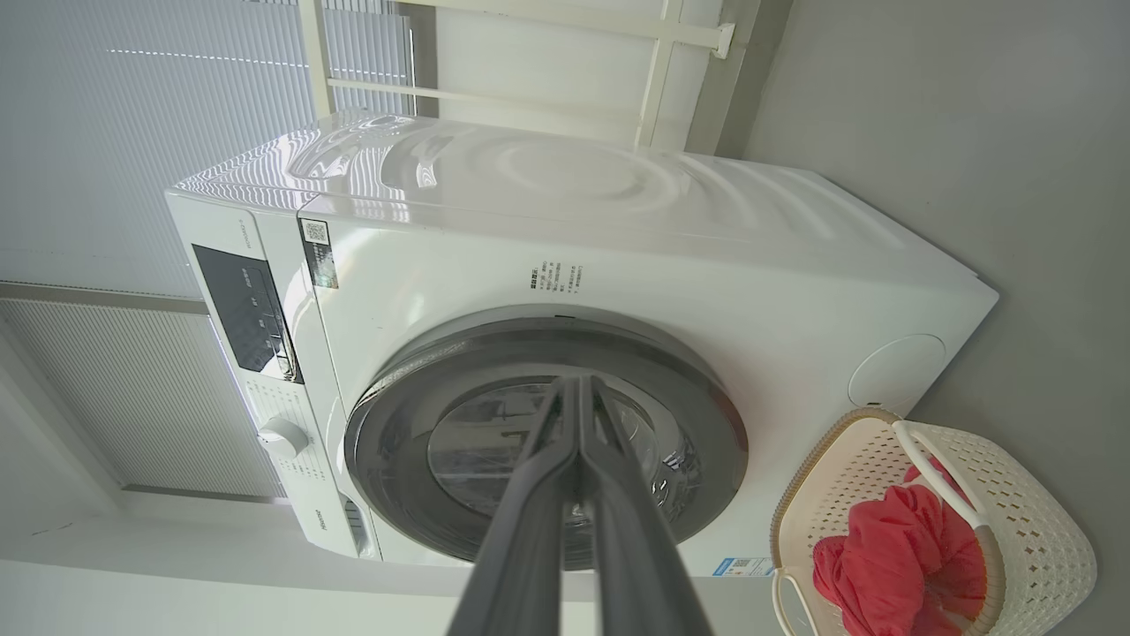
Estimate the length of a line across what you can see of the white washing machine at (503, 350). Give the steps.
Actual size ≈ 76.4 cm
Edge pixels: (218, 319), (919, 397)
Size in pixels = √((919 − 218)² + (397 − 319)²) = 705 px
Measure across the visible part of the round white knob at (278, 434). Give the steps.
Actual size ≈ 5.2 cm
Edge pixels: (267, 423), (298, 454)
Size in pixels = √((298 − 267)² + (454 − 423)²) = 44 px
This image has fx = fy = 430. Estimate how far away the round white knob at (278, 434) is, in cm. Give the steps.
Distance = focal length × actual size ÷ size in pixels = 430 × 5.2 ÷ 44 = 50.8 cm
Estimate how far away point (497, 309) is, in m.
0.42
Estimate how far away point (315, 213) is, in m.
0.38
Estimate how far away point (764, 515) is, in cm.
59.1
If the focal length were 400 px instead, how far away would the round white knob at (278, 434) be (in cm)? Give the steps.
Distance = focal length × actual size ÷ size in pixels = 400 × 5.2 ÷ 44 = 47.3 cm
